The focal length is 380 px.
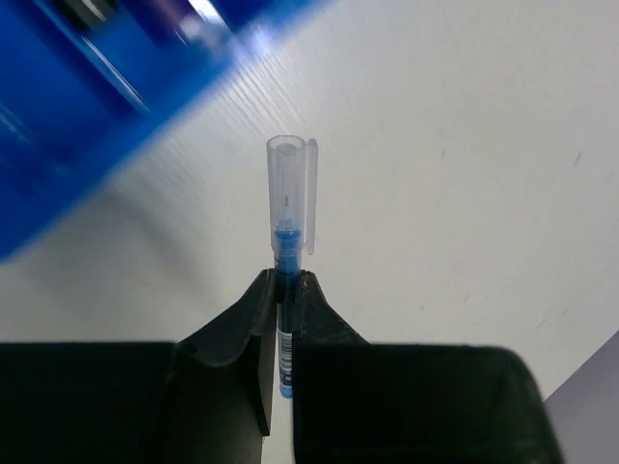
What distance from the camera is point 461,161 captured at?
341 mm

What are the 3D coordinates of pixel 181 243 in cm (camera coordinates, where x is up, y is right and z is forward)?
(-0.5, -8.6, 27.0)

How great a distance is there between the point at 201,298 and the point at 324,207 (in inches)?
4.70

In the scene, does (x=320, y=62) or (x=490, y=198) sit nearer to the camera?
(x=320, y=62)

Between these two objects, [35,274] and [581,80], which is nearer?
[35,274]

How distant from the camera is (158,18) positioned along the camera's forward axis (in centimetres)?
20.7

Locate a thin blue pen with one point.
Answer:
(287,208)

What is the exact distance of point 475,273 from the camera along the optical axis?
41.1cm

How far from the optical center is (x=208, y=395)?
50 millimetres

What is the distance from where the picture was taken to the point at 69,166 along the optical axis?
8.70 inches

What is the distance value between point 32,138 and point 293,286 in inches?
7.07

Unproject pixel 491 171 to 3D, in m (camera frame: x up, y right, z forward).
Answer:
(0.061, 0.181, 0.359)

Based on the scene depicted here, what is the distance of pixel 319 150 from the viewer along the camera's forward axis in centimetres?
28.3

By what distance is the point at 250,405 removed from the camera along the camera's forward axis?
6.9 centimetres

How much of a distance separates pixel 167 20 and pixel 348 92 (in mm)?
127

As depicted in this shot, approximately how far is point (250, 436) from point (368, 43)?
0.868 ft

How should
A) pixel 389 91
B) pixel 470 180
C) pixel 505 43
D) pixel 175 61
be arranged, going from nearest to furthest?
1. pixel 175 61
2. pixel 389 91
3. pixel 505 43
4. pixel 470 180

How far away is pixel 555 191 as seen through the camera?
409 mm
